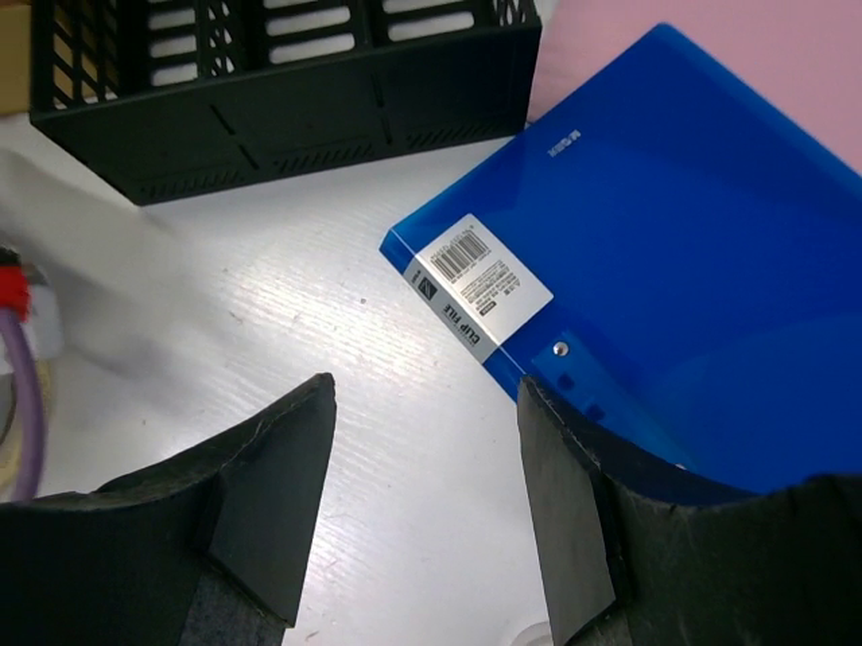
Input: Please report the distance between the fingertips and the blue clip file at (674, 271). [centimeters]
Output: 21.2
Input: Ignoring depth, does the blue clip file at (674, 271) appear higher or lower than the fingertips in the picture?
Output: higher
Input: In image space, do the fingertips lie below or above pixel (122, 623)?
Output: above
